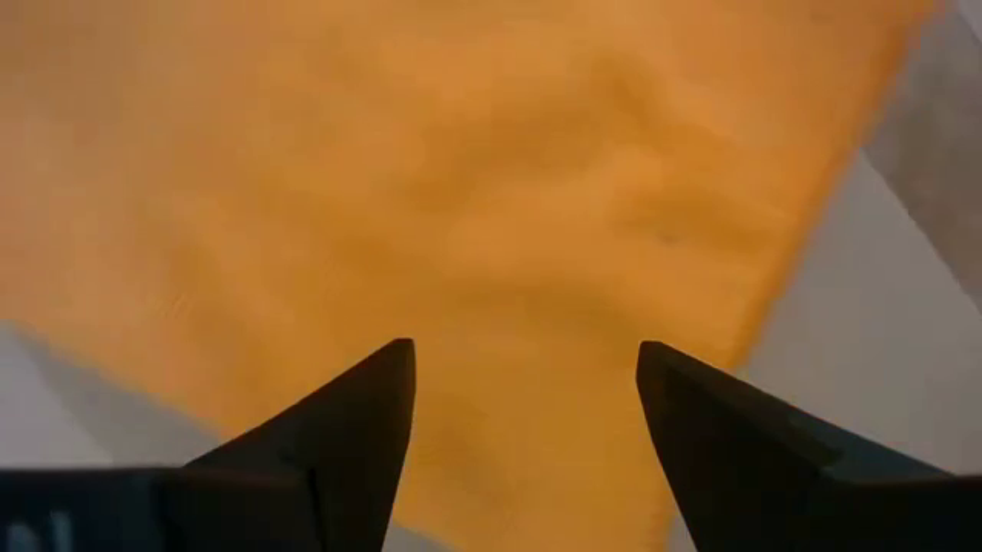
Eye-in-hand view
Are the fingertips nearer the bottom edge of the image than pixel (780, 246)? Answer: Yes.
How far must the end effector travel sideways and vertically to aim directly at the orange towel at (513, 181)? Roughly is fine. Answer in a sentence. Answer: The sideways and vertical offset from the gripper's axis to the orange towel is 0cm left and 3cm up.
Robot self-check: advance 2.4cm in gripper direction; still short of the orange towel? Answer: Yes.
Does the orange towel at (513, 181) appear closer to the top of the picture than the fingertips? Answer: Yes.
